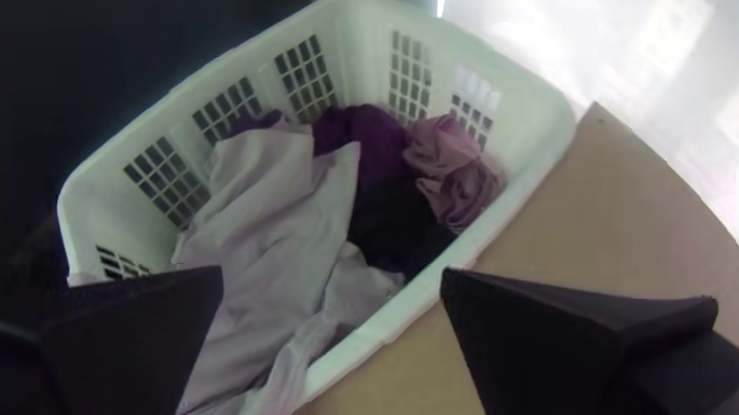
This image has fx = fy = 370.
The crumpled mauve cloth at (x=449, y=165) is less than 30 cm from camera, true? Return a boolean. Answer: false
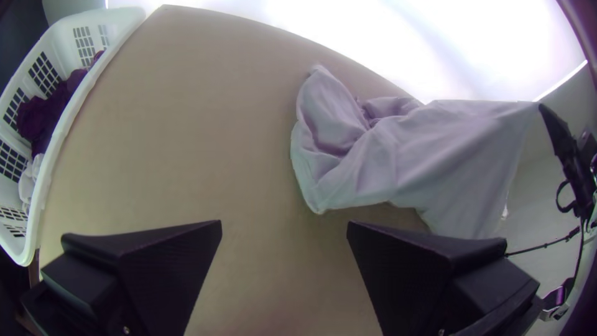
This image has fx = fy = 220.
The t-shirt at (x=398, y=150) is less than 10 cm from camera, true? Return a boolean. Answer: false
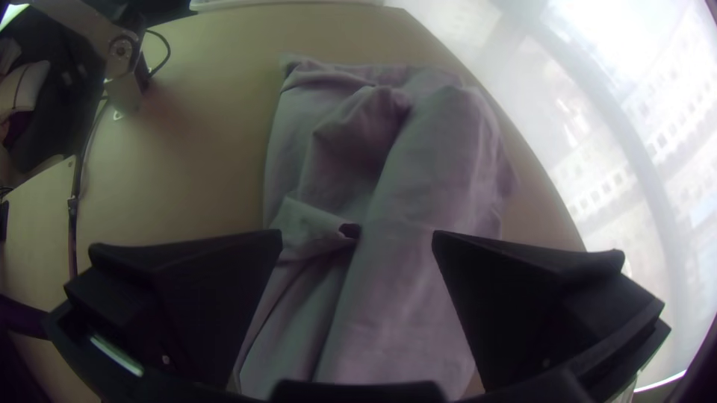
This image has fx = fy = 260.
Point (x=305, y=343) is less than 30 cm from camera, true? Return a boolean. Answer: true
